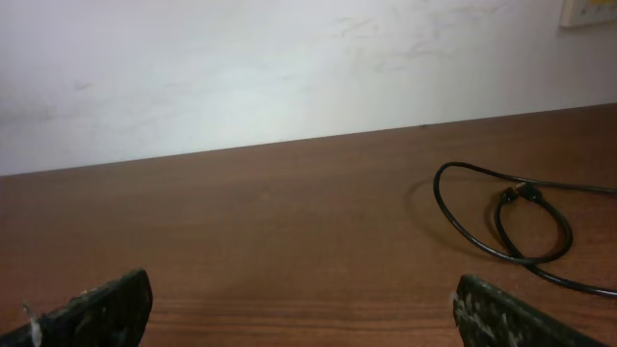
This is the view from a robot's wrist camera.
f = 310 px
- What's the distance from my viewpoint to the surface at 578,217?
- That's 13.0 inches.
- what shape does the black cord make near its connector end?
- It curls round into a loop.
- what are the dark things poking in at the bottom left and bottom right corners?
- the gripper's fingers
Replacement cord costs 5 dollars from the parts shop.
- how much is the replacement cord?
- The replacement cord is 5 dollars.
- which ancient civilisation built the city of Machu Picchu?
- The Inca built Machu Picchu.
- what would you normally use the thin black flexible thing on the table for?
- It's normally used to carry power or data between devices.
